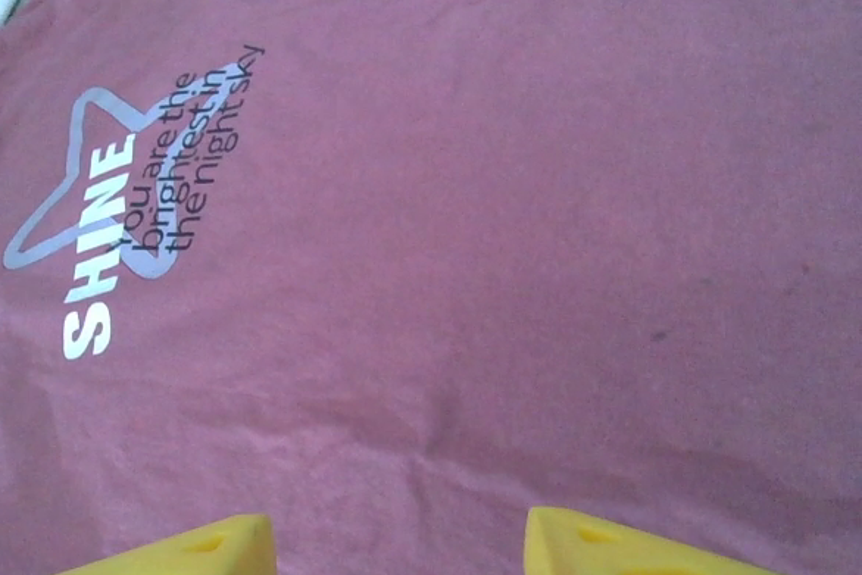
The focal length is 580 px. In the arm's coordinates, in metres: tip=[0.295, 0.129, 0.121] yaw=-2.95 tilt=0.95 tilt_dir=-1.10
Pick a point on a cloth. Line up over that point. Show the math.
Cloth: pixel (389, 261)
Spot straight below the gripper: (520, 567)
Gap right in the picture ≈ -0.041 m
Gap up in the picture ≈ 0.121 m
Picture right, in the arm's axes = (cos(yaw), sin(yaw)) = (cos(-2.95), sin(-2.95)) = (-0.982, -0.190)
Picture up, in the arm's axes = (-sin(yaw), cos(yaw)) = (0.190, -0.982)
Move = gap right * picture right + gap up * picture up = -0.041 * (-0.982, -0.190) + 0.121 * (0.190, -0.982) = (0.063, -0.111) m
Goal = tip + move = (0.295, 0.129) + (0.063, -0.111) = (0.358, 0.018) m
Distance to move = sqrt(0.063^2 + (-0.111)^2) = 0.128 m
Lined up before the move (within 0.02 m)? 0.128 >= 0.02, so no
